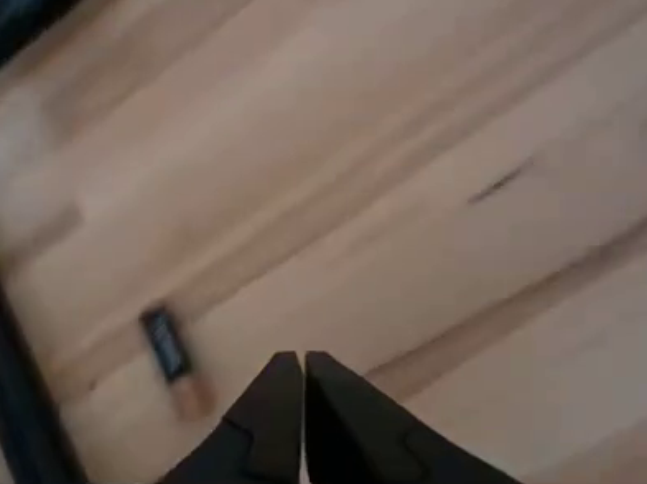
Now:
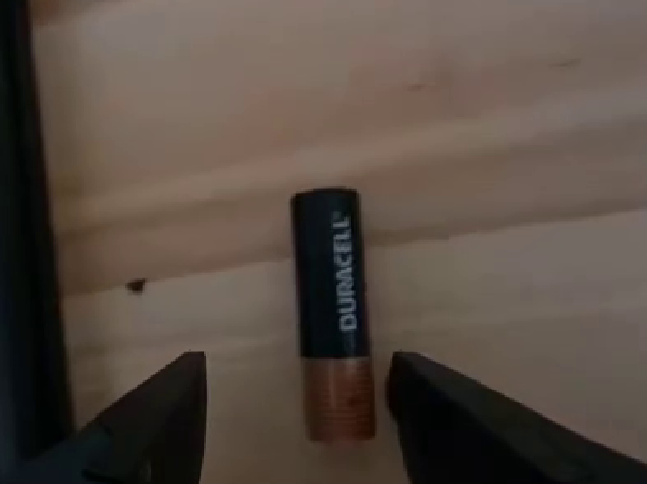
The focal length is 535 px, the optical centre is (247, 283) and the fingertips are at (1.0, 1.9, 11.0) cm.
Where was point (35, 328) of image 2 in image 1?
[50, 426]
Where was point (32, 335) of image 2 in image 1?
[49, 430]
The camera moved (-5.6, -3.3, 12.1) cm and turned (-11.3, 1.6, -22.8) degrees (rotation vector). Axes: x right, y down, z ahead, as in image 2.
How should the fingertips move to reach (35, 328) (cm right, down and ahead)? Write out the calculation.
Same point in image 1: (50, 426)
Lens distortion: small
With the camera's turn undone = (50, 426) rotated by (11.3, -1.6, 22.8) degrees = (18, 232)
Disparity in y = 232 - 328 = -96 px
Pixels from centre = 232 - 283 = -51 px
Depth = (focal length · move down - pixels from centre · move ahead) / disparity = (535 · (-3.3) - (-51) · 12.1) / (-96) = (-1765.5 - (-617.1)) / (-96) = -1148.4 / (-96) = 12.0 cm
Right of the camera = (x - centre x) · depth / focal length = (35 - 247) · 12.0 / 535 = -4.8 cm
Down from the camera = (y - centre y) · depth / focal length = (328 - 283) · 12.0 / 535 = 1.0 cm
From the fingertips = (right, down, depth) - fingertips = (-4.8, 1.0, 12.0) - (1.0, 1.9, 11.0) = (-5.8, -0.9, 1.0) cm
Is that point where the fingertips would close? no
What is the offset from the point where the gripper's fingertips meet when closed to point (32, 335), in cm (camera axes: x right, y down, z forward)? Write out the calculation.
Same point in image 1: (49, 430)
Lens distortion: small
With the camera's turn undone = (49, 430) rotated by (11.3, -1.6, 22.8) degrees = (15, 235)
Disparity in y = 235 - 335 = -100 px
Pixels from centre = 235 - 283 = -48 px
Depth = (focal length · move down - pixels from centre · move ahead) / disparity = (535 · (-3.3) - (-48) · 12.1) / (-100) = (-1765.5 - (-580.8)) / (-100) = -1184.7 / (-100) = 11.8 cm
Right of the camera = (x - centre x) · depth / focal length = (32 - 247) · 11.8 / 535 = -4.7 cm
Down from the camera = (y - centre y) · depth / focal length = (335 - 283) · 11.8 / 535 = 1.1 cm
From the fingertips = (right, down, depth) - fingertips = (-4.7, 1.1, 11.8) - (1.0, 1.9, 11.0) = (-5.7, -0.8, 0.8) cm
Is that point where the fingertips would close? no
